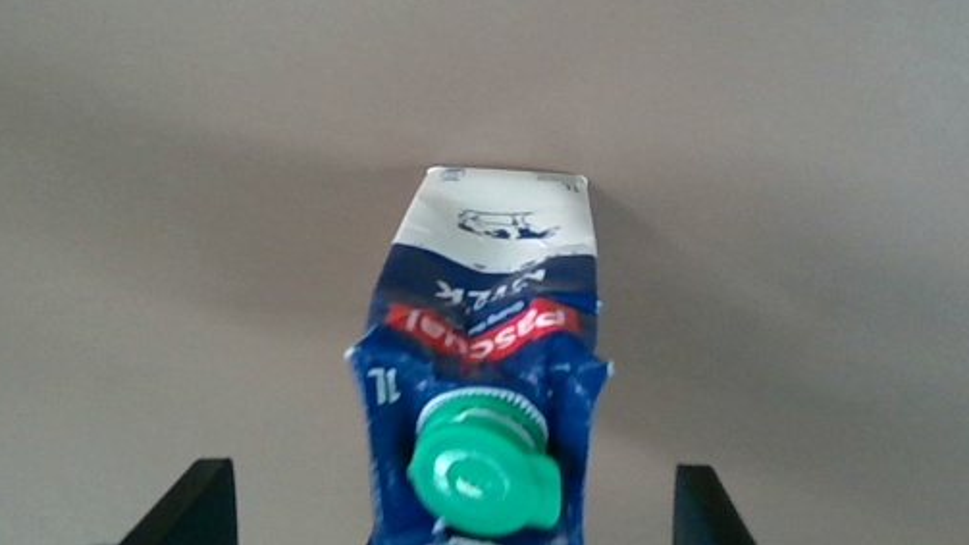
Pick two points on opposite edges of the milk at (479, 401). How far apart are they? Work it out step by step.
Actual size ≈ 5.4 cm
Opposite edges: (363, 398), (596, 406)
Apparent size = √((596 - 363)² + (406 - 398)²) = 233 px
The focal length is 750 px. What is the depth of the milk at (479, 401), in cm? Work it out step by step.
Distance = focal length × actual size / apparent size = 750 × 5.4 / 233 = 17.4 cm
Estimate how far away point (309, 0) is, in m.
0.328
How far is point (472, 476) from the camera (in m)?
0.166
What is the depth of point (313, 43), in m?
0.333
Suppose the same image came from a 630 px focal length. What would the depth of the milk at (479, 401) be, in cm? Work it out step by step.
Distance = focal length × actual size / apparent size = 630 × 5.4 / 233 = 14.6 cm
